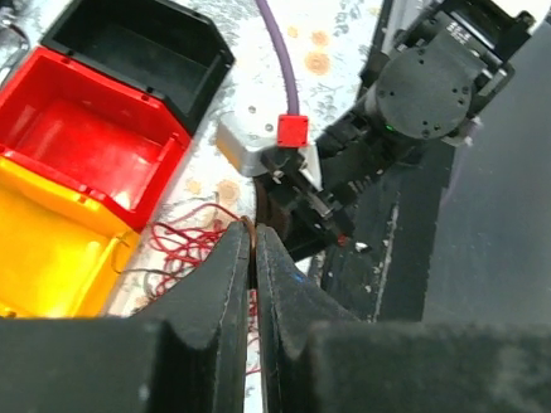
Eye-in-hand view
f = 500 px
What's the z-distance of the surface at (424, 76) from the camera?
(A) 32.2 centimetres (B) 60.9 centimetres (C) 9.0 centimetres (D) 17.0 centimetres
(A) 32.2 centimetres
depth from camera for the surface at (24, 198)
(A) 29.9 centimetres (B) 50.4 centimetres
(B) 50.4 centimetres
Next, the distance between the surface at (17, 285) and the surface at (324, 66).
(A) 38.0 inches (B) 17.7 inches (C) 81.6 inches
(B) 17.7 inches
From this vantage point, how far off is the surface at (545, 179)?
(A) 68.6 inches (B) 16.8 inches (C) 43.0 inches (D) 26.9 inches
(D) 26.9 inches
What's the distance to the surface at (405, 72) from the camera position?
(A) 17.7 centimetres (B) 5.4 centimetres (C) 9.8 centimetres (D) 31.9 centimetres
(D) 31.9 centimetres
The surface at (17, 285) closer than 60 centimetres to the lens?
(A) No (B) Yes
(B) Yes
